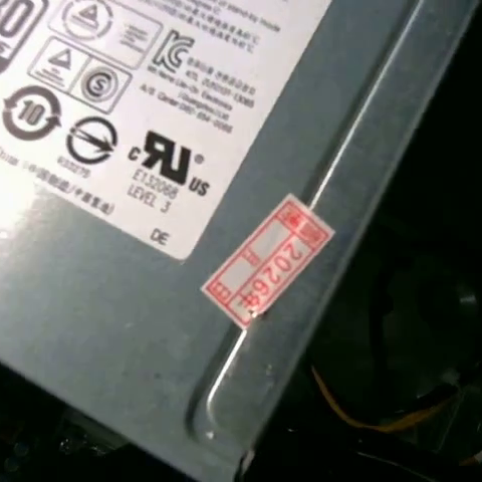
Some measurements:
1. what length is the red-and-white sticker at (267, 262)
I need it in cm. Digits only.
1.5
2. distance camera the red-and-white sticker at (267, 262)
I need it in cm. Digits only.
4.4
